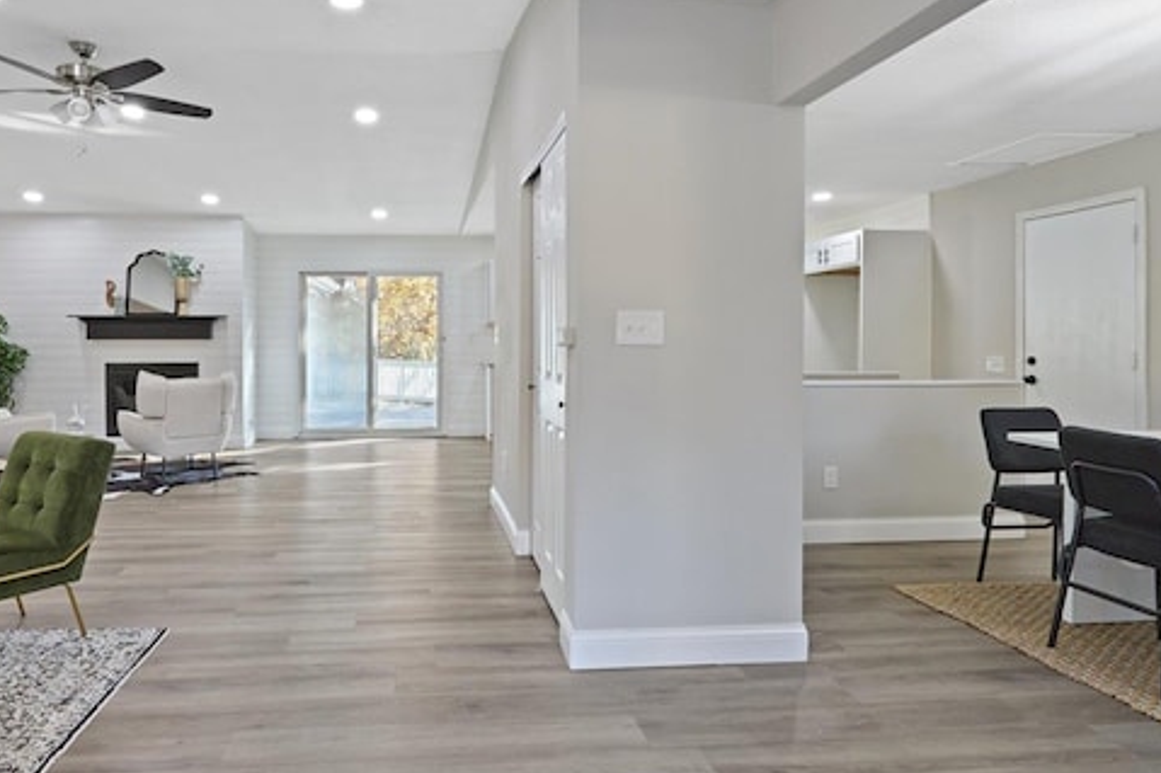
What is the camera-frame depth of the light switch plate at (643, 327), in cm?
292.6
